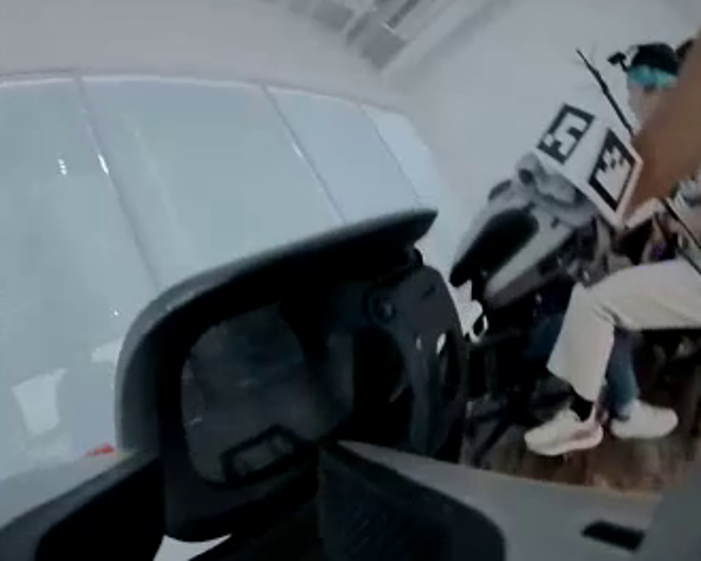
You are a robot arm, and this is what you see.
what is distance between the spot at (296,196) and the spot at (264,98)
Report lengths in meters. No need to be exact.
=> Approx. 0.7 meters.
Please tell me the depth of the spot at (194,28) as seen from the camera. Report lengths in meters. No need to be exact.
=> Approx. 1.6 meters.
distance from camera to the spot at (296,196)? Report lengths in meters. No need to be exact.
=> Approx. 1.6 meters.
Between the spot at (508,205) and the spot at (264,98), which is further from where the shot was taken?
=> The spot at (264,98).
